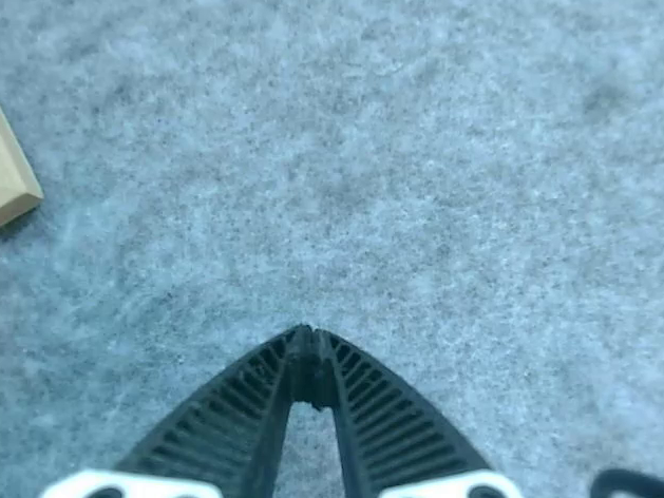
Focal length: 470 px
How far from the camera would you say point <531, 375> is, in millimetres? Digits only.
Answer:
129
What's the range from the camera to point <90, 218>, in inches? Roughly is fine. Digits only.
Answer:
6
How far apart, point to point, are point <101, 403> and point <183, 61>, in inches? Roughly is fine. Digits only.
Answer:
4
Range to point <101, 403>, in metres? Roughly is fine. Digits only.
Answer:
0.14
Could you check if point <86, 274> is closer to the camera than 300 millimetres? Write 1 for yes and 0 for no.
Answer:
1
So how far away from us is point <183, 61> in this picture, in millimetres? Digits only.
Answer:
150
